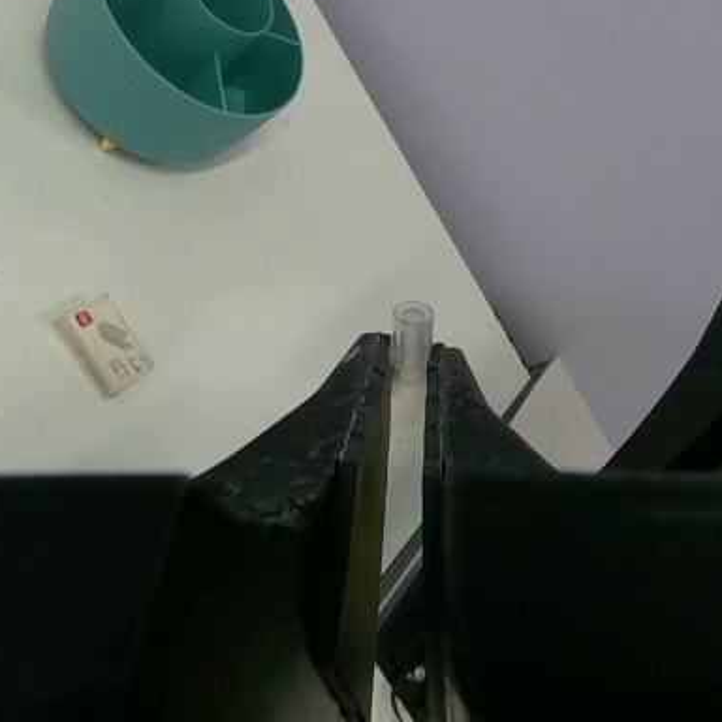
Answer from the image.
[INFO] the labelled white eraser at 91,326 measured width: 0.033 meters
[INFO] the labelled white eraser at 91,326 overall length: 0.057 meters
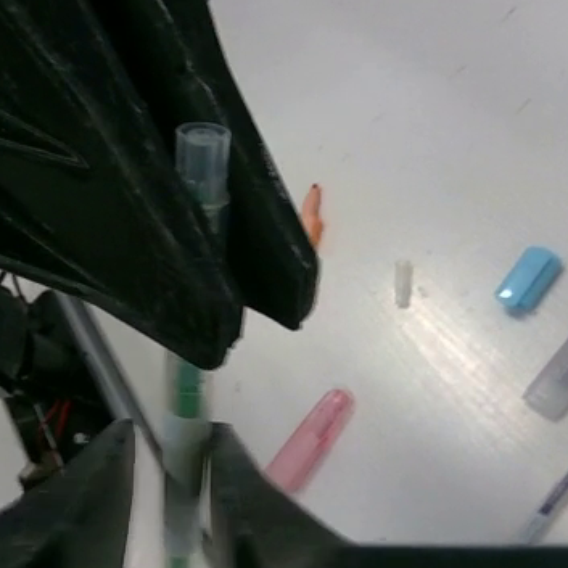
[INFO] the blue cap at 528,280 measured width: 0.025 meters
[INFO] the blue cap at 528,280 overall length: 0.045 meters
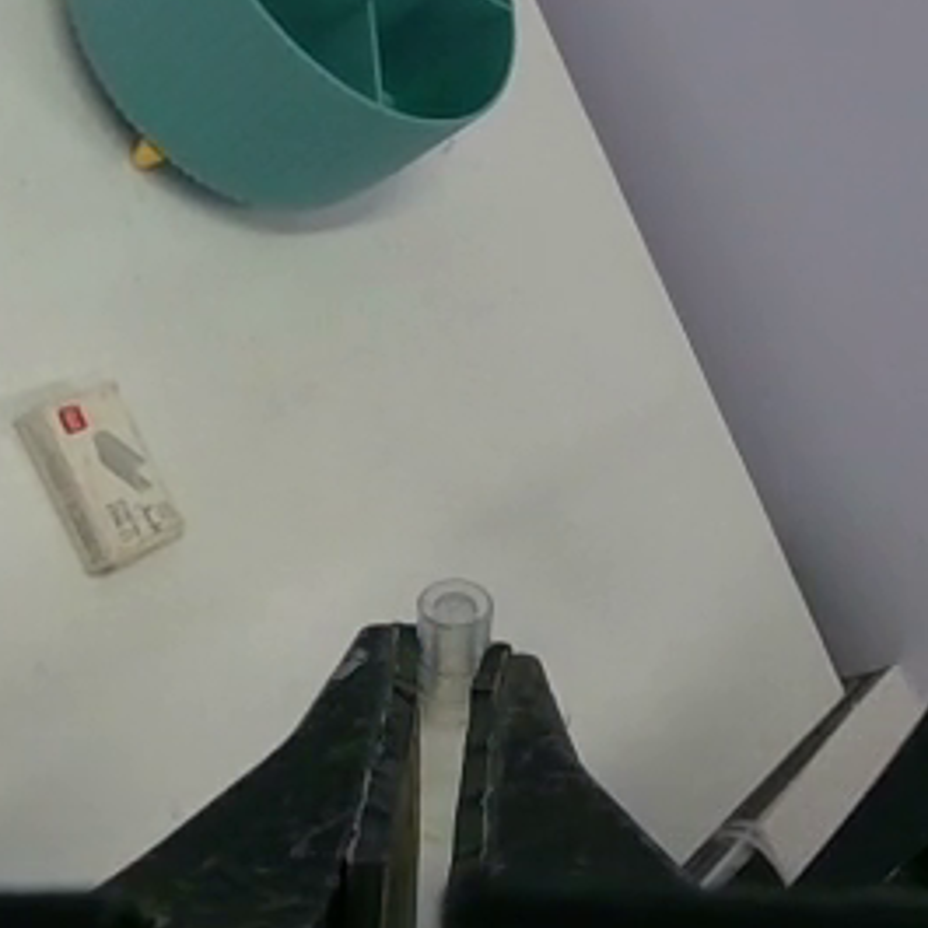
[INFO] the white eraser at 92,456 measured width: 0.033 meters
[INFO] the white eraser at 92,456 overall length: 0.054 meters
